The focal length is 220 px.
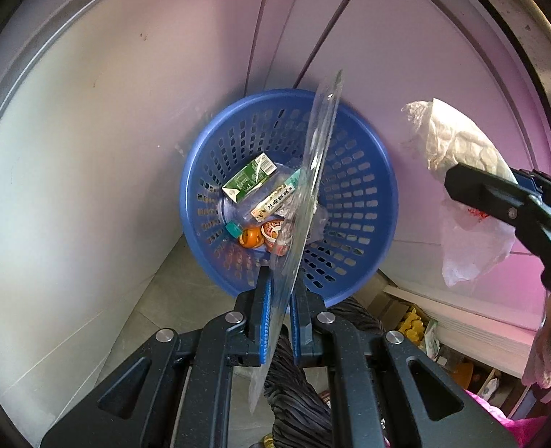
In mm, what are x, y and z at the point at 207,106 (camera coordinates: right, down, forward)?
(-75, -128, 213)

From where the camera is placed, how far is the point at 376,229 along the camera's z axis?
266 mm

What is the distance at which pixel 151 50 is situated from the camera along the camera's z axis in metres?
0.083

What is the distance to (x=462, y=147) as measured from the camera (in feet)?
0.291

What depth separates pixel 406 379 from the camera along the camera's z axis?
44 millimetres

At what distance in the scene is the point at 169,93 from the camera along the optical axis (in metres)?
0.136

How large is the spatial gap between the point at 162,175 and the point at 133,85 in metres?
0.156

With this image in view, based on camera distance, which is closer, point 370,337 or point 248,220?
point 370,337

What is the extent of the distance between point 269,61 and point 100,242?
300mm

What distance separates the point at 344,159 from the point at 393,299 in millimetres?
723

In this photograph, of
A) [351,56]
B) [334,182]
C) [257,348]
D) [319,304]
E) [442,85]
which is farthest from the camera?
[334,182]

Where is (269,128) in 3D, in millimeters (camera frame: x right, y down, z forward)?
(-8, -138, 304)

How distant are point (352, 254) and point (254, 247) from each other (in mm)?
189

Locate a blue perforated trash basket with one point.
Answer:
(353,192)

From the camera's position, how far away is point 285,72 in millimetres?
258

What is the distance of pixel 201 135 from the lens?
0.212m

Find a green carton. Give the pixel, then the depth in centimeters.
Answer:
[249, 177], 37.0 centimeters

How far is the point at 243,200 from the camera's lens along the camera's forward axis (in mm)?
379

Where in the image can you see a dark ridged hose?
[295,406]

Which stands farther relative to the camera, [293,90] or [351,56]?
[293,90]

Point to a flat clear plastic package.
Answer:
(310, 192)

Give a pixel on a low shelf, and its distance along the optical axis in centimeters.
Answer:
[441,333], 62.0 centimeters
